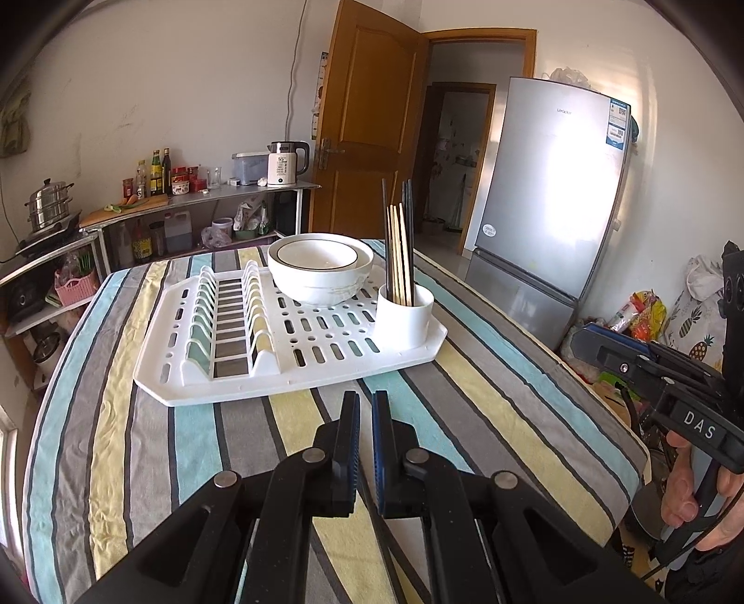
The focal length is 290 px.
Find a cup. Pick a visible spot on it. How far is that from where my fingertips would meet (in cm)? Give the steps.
Where the fingertips would meet: at (368, 399), depth ≈ 13.1 cm
Cup: at (401, 328), depth ≈ 33.5 cm
Ahead = object depth − fingertip depth = 33.5 − 13.1 = 20.4 cm
Right of the fingertips ≈ 3.9 cm
Down from the fingertips ≈ -3.1 cm
Distance = √(ahead² + right² + down²) = √(20.4² + 3.9² + (-3.1)²) = 21.0 cm
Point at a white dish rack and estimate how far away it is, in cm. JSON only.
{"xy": [226, 336], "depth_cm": 33.2}
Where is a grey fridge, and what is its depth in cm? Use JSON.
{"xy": [561, 158], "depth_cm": 68.7}
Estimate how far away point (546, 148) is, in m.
0.715
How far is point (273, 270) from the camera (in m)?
0.368
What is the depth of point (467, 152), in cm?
326.7
